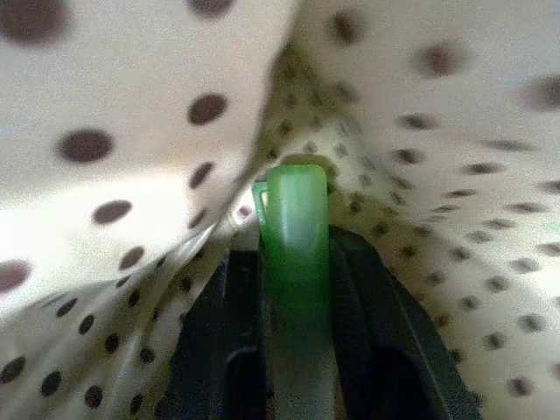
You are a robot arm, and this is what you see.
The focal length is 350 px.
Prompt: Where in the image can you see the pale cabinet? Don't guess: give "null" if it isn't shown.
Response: null

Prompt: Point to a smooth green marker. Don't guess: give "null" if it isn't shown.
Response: (295, 227)

